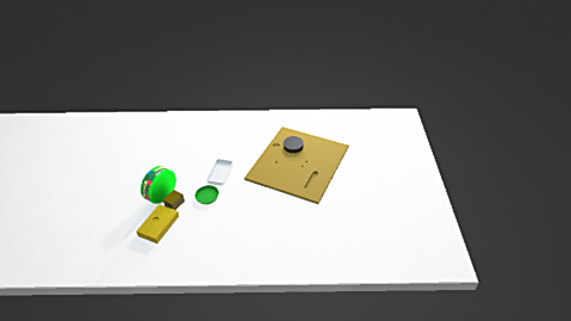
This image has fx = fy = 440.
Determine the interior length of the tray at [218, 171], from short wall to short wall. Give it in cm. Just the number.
8
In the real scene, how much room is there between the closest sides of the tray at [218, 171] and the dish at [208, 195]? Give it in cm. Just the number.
1
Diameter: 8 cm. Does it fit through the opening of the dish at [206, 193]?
no
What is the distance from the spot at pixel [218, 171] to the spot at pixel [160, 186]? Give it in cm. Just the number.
16
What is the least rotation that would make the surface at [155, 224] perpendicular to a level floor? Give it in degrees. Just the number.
89
